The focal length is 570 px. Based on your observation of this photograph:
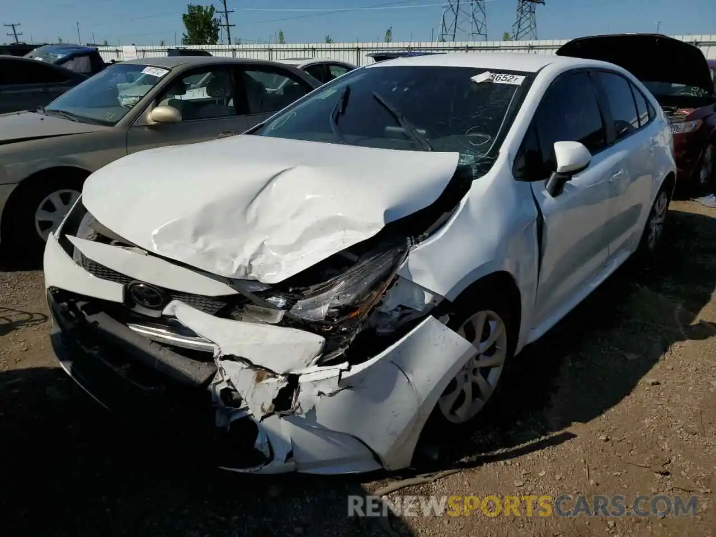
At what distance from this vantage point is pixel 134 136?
481 centimetres

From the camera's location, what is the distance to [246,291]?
82.0 inches

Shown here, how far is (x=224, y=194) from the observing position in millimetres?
2367

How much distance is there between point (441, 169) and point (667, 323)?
2.40 meters

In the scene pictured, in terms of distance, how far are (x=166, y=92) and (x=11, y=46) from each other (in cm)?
1469

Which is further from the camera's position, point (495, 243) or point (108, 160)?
point (108, 160)

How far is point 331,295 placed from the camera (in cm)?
203

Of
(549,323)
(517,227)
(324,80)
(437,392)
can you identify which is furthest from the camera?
(324,80)

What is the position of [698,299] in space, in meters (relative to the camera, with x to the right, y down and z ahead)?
(2.58, 0.23, 4.28)

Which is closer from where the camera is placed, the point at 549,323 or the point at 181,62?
the point at 549,323

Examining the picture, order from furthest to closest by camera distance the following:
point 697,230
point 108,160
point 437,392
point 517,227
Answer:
point 697,230 > point 108,160 > point 517,227 > point 437,392

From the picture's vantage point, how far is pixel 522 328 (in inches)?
108

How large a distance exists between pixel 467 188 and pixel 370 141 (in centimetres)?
76

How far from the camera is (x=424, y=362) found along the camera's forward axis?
2.05m

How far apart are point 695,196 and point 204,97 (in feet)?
20.1

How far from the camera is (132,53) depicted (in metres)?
28.8

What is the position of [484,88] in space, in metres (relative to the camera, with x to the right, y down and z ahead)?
(0.69, -0.99, 3.09)

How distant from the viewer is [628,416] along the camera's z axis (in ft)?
9.46

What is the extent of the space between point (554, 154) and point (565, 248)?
0.49m

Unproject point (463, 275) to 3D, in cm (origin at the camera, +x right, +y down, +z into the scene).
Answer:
(41, 3, 220)

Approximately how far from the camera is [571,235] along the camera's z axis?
302 centimetres

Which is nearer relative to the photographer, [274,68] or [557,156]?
[557,156]

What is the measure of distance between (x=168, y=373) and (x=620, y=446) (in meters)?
2.06
